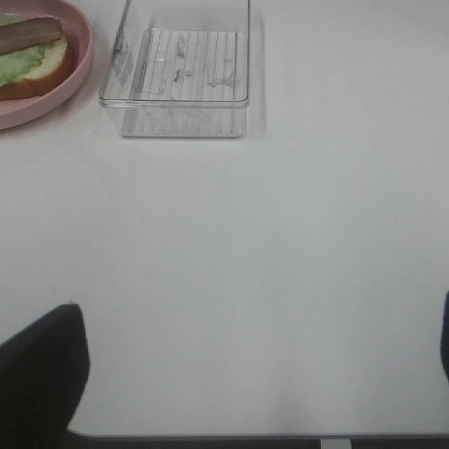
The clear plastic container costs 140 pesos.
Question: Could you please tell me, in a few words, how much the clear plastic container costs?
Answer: It costs 140 pesos.

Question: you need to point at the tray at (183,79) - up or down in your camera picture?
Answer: up

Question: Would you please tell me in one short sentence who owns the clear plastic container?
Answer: I'm sorry, but the photo can't tell me who owns it.

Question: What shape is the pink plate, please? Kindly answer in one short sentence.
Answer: The pink plate appears to be round.

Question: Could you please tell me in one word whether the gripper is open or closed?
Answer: Open

